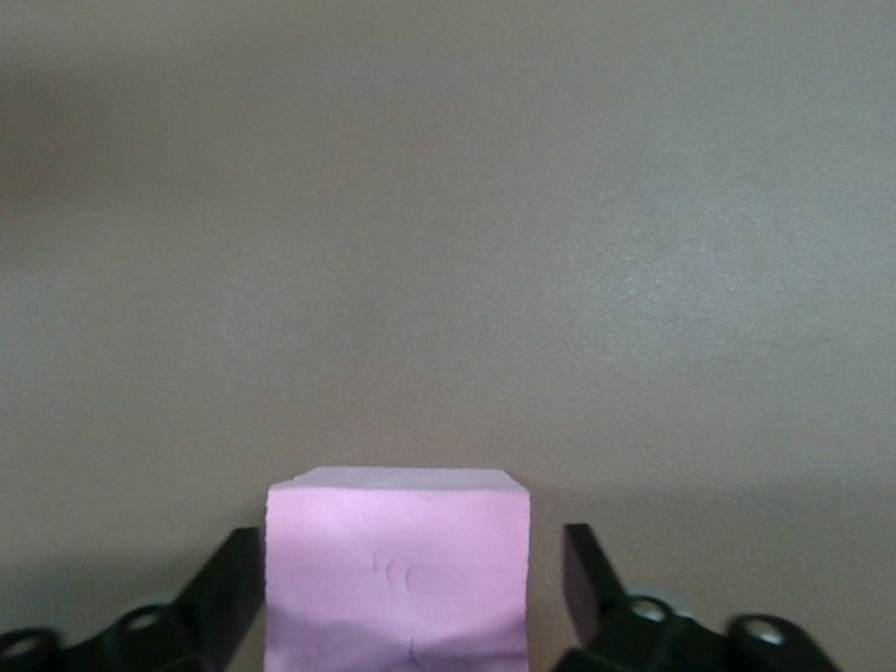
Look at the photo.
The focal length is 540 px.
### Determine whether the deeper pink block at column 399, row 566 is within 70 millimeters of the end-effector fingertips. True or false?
true

